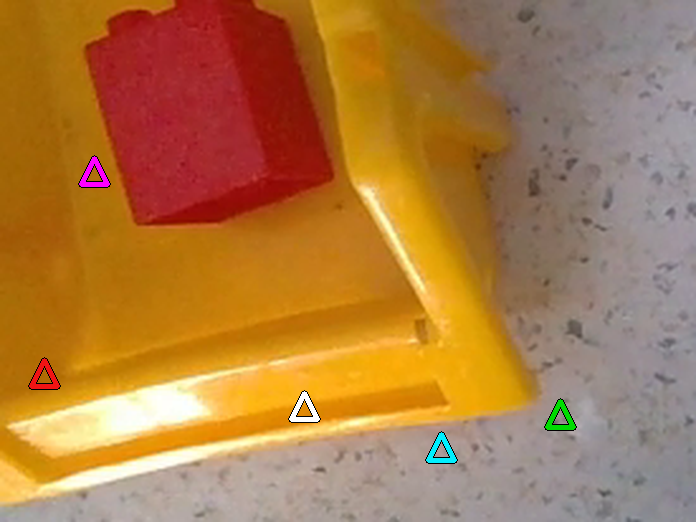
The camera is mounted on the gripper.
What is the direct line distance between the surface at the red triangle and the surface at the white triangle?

6.9 cm

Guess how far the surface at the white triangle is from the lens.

19.0 cm

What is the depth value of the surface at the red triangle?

22.8 cm

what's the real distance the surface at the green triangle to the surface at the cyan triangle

2.8 cm

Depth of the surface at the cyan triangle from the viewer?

21.7 cm

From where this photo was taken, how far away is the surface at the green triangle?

20.6 cm

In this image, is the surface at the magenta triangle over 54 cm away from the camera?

No

